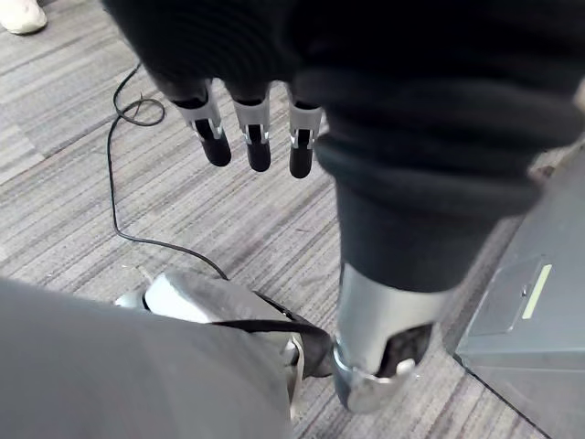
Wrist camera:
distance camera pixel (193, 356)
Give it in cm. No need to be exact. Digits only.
12
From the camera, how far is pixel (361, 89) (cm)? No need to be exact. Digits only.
5
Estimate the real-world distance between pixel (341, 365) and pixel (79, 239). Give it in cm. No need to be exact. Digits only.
55
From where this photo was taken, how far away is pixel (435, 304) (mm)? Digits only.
86
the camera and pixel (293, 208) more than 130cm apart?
nope
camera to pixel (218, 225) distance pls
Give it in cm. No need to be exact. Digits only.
52
